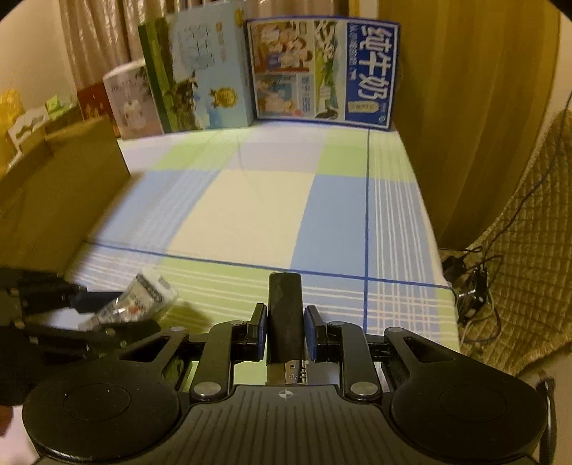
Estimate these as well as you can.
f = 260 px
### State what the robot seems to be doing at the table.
Handling small items on the table

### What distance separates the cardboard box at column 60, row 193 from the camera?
about 26.0cm

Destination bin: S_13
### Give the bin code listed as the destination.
S_13

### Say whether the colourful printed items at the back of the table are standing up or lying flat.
Standing up

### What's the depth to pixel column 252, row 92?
about 48.0cm

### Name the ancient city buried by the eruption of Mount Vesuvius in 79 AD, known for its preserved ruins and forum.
Pompeii

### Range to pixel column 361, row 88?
about 42.3cm

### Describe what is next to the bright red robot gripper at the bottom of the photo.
The gripper is black, not red.

